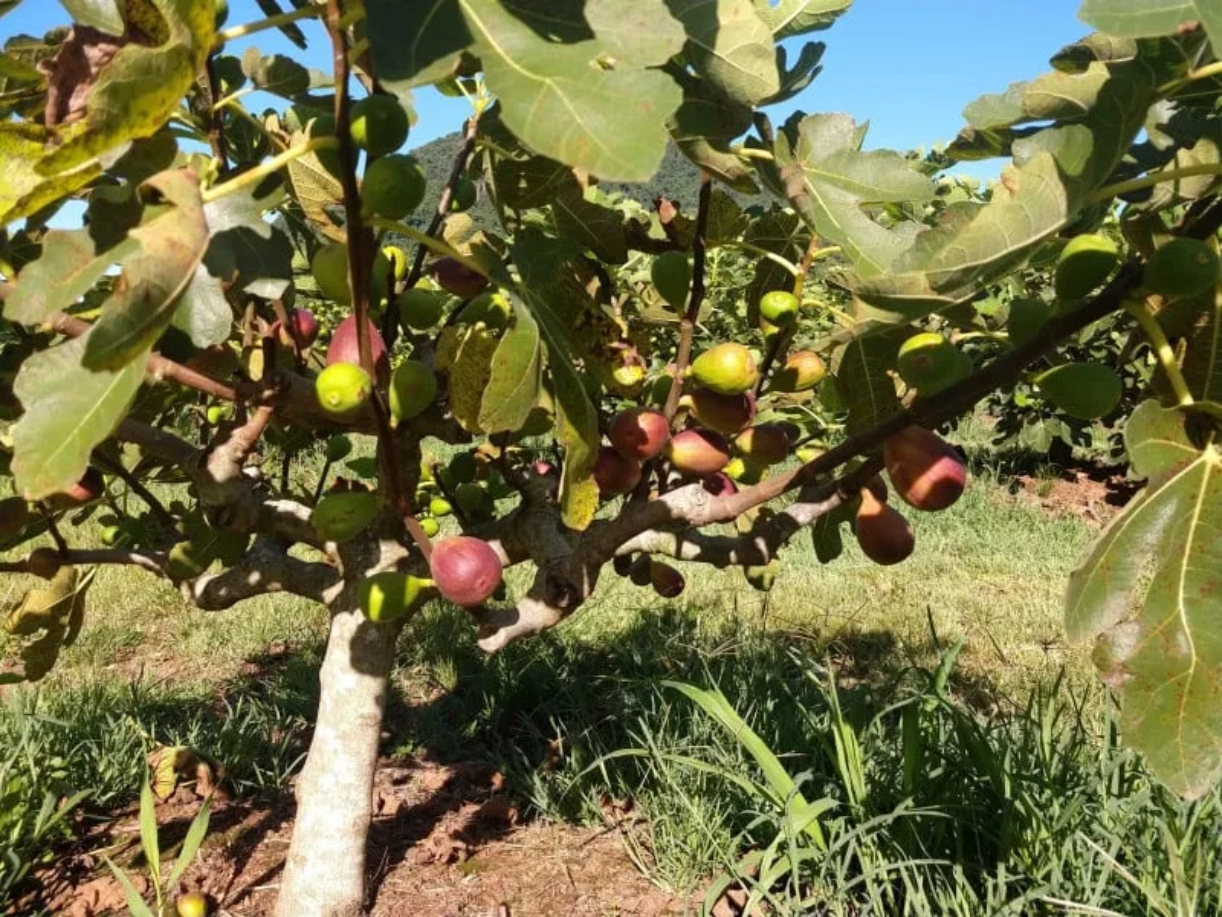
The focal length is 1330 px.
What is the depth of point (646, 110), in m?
0.618
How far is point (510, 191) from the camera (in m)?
1.006
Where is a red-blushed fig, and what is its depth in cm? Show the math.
Position in the image: (924, 468)
Endpoints: (892, 436), (953, 502)
Span in pixels = sqrt((953 - 892)**2 + (502 - 436)**2) = 90 px
True span ~ 6.3 cm
Depth = focal length * true span / span in pixels = 1330 * 6.3 / 90 = 93.1 cm
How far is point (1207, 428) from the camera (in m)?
0.806
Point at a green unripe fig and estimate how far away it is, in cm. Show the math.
Position in the image: (1082, 388)
Endpoints: (1034, 382), (1120, 395)
Span in pixels = sqrt((1120 - 1034)**2 + (395 - 382)**2) = 87 px
True span ~ 5.5 cm
Depth = focal length * true span / span in pixels = 1330 * 5.5 / 87 = 84.1 cm
